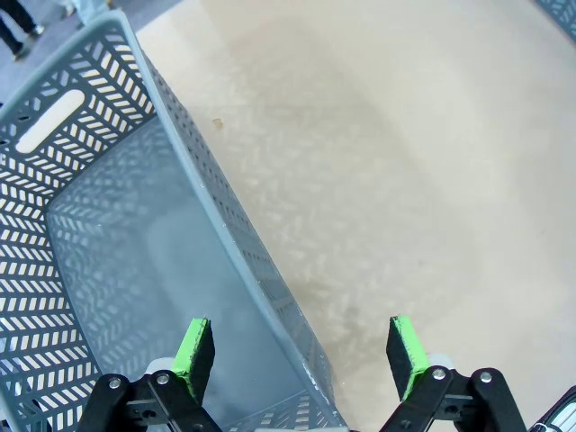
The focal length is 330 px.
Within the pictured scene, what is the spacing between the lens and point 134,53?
157mm

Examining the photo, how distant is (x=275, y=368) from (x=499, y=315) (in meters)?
0.188

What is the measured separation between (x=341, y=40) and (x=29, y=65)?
8.151ft

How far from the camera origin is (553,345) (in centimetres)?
20.3

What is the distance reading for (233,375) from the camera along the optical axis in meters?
0.238

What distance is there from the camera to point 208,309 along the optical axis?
250 mm

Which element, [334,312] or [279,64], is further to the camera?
[279,64]

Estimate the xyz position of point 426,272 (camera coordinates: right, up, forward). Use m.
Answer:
(0.108, -0.045, 0.235)

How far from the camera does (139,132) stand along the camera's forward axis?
0.944 feet

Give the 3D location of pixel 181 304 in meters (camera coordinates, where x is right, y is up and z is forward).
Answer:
(-0.088, -0.075, 0.254)

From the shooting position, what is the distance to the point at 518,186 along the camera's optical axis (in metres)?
0.234

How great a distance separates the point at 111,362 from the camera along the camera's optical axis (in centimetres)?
25.3

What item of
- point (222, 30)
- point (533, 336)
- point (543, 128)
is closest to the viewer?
point (533, 336)

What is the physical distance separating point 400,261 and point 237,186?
0.145m

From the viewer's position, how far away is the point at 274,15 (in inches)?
11.76

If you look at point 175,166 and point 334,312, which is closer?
point 334,312

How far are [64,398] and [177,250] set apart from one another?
16.8cm

